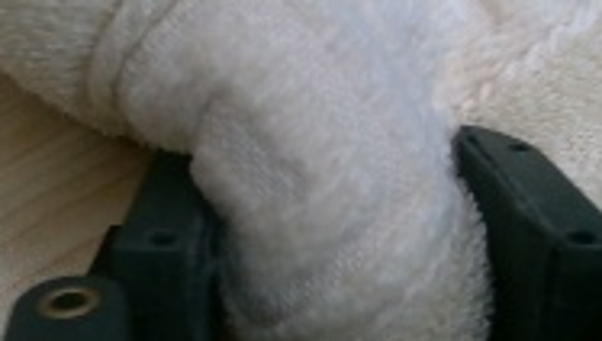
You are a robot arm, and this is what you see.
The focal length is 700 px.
### What's the distance between the point at (220, 149) and the cloth at pixel (346, 230)?
17 mm

### Estimate the distance between the camera and the point at (536, 223).
Options: 75 mm | 44 mm
75 mm

### dist the point at (536, 223) to the point at (429, 220)?
11 mm

### Depth reading at the cloth at pixel (346, 230)?
Options: 197 mm | 123 mm | 77 mm | 48 mm
77 mm

### Estimate the distance between the camera and the point at (220, 149).
Options: 146 mm | 79 mm
79 mm

### If you stretched a string from the point at (301, 262) straight to the point at (426, 320), how long would it be?
15 mm

### How far into the scene is the point at (587, 226), counting from the camera?
Options: 43 mm | 74 mm
74 mm

